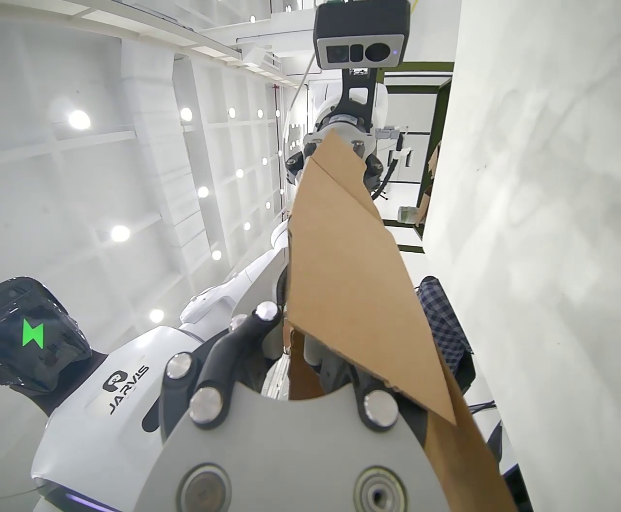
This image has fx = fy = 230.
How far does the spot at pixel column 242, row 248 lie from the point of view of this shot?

about 5.46 m

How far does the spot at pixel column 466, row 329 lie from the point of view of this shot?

about 0.36 m

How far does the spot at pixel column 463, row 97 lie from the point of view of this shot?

about 0.39 m

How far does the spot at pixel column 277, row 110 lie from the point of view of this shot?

about 6.23 m

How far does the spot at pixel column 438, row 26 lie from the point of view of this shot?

about 1.87 m

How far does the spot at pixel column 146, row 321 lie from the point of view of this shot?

about 3.53 m

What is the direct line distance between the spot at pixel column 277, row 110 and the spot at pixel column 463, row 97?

about 6.81 m

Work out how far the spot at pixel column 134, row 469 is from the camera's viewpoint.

about 0.26 m

